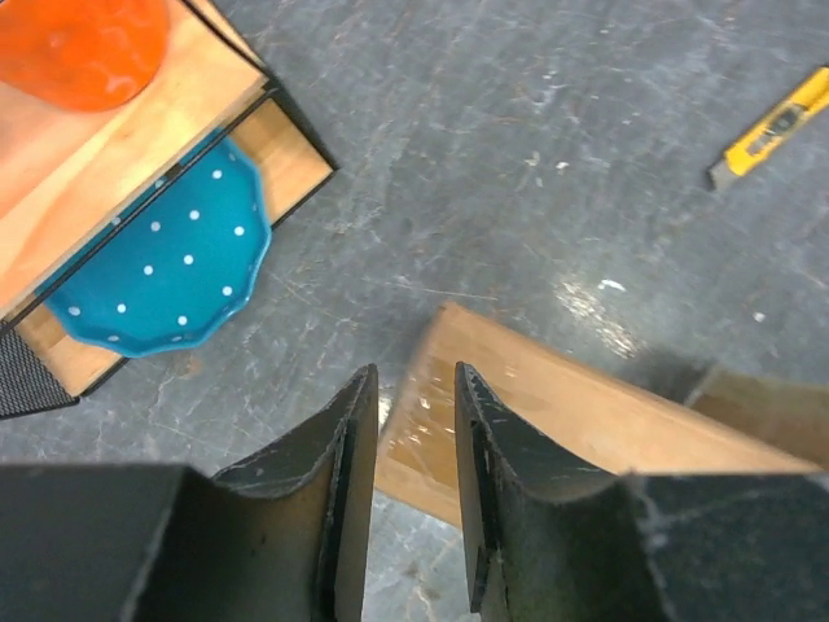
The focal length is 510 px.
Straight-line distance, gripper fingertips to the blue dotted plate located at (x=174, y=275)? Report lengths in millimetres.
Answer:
323 mm
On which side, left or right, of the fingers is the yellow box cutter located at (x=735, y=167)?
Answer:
right
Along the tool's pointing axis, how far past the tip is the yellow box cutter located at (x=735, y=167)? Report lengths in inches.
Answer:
10.6 in
